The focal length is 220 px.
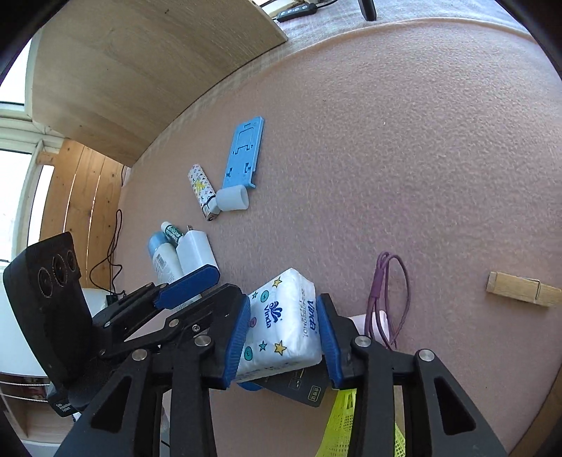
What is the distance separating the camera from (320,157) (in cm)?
14.9

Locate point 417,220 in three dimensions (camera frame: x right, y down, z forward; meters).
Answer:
(0.078, -0.014, 0.108)

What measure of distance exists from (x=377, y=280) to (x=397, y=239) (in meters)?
0.027

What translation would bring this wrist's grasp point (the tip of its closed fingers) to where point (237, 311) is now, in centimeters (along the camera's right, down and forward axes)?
(-2.3, -0.3, -2.9)

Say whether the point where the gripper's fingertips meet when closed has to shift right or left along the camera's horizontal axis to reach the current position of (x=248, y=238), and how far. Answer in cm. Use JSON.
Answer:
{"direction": "left", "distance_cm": 2.9}

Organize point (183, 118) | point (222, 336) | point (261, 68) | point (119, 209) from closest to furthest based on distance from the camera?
1. point (222, 336)
2. point (261, 68)
3. point (183, 118)
4. point (119, 209)

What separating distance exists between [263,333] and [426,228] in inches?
4.28

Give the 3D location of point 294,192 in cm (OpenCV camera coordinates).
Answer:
(0.9, -3.8, 15.9)

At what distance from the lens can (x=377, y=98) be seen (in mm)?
123

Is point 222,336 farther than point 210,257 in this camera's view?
No

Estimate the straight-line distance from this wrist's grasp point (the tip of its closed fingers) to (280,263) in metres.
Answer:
0.039

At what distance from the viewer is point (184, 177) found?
26.6cm

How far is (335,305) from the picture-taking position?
0.436ft

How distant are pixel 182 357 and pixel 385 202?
0.131m

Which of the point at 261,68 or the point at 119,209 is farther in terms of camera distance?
the point at 119,209

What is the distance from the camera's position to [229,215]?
0.654 ft

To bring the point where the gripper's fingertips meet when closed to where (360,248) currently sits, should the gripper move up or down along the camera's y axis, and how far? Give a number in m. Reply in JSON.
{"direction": "up", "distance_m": 0.034}

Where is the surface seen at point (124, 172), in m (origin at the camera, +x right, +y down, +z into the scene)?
(-0.511, -0.231, 0.538)

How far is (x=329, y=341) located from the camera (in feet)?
0.271

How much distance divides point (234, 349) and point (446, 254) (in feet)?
0.390

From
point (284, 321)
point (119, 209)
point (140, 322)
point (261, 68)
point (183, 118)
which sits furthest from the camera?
point (119, 209)

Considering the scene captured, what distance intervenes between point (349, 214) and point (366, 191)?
19 millimetres

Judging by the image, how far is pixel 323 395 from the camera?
12.5 centimetres

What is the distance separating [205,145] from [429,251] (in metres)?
0.264

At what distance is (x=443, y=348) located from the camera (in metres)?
0.089

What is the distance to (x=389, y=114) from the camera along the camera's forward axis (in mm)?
118

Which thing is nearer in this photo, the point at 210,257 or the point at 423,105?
the point at 423,105
